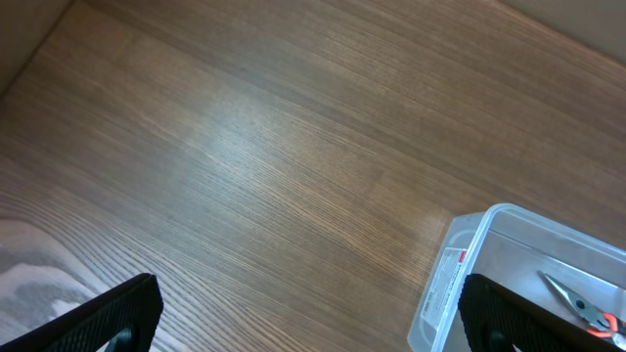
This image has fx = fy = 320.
sideways and vertical correction to aim the gripper at the pliers @ 607,328?
a: 33.1 cm right, 23.6 cm down
b: 33.1 cm left, 23.6 cm up
c: 33.1 cm right, 23.6 cm up
d: 33.1 cm left, 23.6 cm down
a
if the hand moves 30 cm straight ahead, does it still fall short of the container @ 505,243
a: No
b: Yes
a
The container @ 505,243 — left of the gripper or not?
a: No
b: Yes
a
Would moving the gripper 40 cm in its pointing direction leave it still before the pliers @ 607,328?
a: No
b: Yes
a
